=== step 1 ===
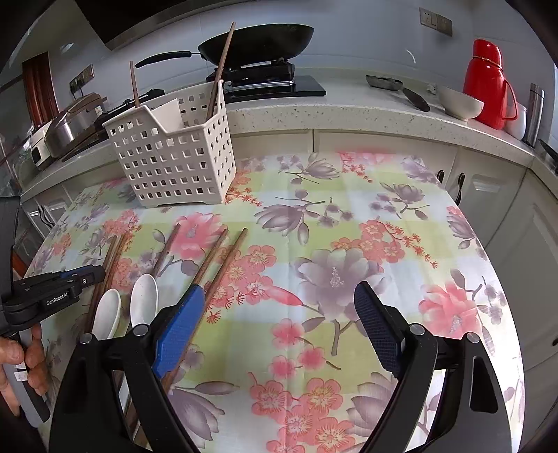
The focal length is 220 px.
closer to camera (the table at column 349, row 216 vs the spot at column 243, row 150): the table at column 349, row 216
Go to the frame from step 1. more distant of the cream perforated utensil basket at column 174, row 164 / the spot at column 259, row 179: the spot at column 259, row 179
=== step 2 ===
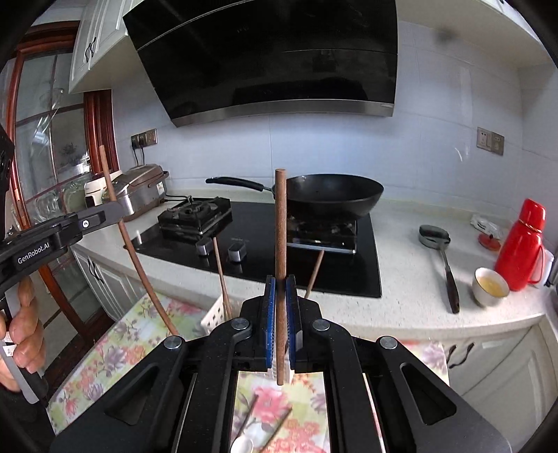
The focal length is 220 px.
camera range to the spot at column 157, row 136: 0.976 m
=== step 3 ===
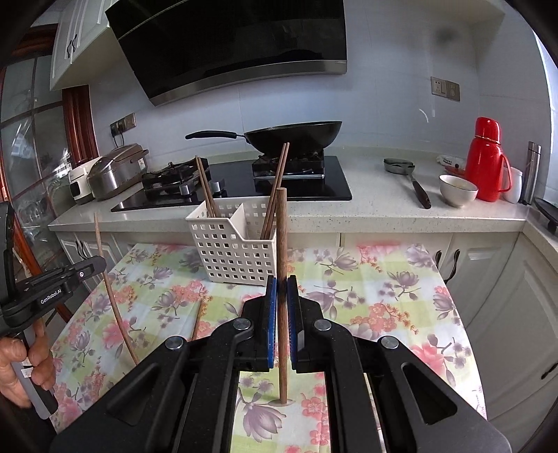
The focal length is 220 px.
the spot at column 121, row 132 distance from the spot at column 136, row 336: 1.282 m
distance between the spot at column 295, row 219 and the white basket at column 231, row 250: 0.140 m
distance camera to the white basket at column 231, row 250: 0.354 m
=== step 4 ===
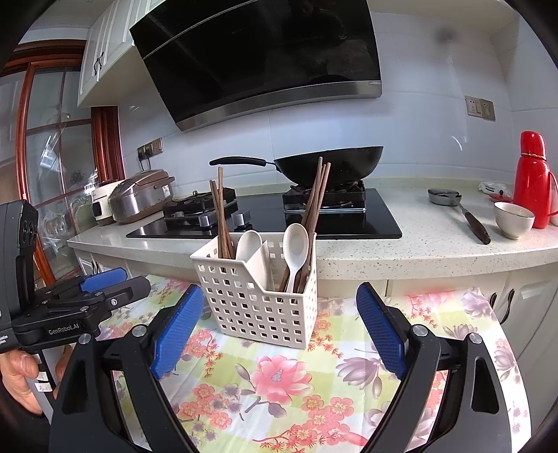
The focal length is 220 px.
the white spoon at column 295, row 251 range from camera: 0.274 m
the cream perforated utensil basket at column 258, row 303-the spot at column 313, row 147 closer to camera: the cream perforated utensil basket at column 258, row 303
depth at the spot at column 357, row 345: 0.259 m
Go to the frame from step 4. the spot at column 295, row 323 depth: 0.251 m
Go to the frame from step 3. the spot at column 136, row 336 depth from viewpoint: 0.289 m
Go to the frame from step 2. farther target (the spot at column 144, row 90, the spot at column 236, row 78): the spot at column 144, row 90
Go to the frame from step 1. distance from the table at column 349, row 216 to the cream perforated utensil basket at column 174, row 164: 0.213 m
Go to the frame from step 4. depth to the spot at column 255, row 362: 0.255 m
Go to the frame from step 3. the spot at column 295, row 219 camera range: 0.418 m
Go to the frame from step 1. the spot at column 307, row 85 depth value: 0.372 m
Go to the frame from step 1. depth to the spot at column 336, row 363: 0.129 m
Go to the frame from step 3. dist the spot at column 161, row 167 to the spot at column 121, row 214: 0.615 m
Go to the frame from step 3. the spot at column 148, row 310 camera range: 0.346 m
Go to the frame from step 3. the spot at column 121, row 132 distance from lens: 0.966 m
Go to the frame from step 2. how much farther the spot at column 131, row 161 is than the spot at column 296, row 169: 0.256 m
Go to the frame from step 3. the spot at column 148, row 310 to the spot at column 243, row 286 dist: 0.206 m
